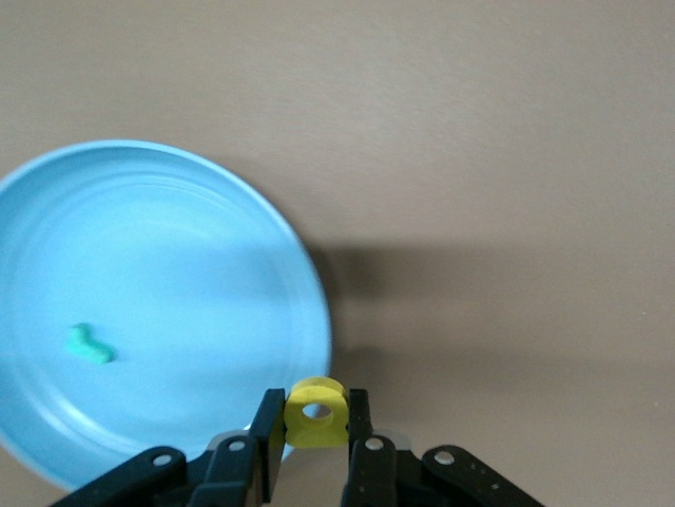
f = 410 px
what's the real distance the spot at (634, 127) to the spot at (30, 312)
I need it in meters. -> 0.337 m
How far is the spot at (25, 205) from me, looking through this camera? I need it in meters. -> 0.208 m
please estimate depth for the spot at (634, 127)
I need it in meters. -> 0.205 m
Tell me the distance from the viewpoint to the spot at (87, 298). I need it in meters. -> 0.227 m
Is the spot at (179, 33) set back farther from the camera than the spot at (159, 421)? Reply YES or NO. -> NO
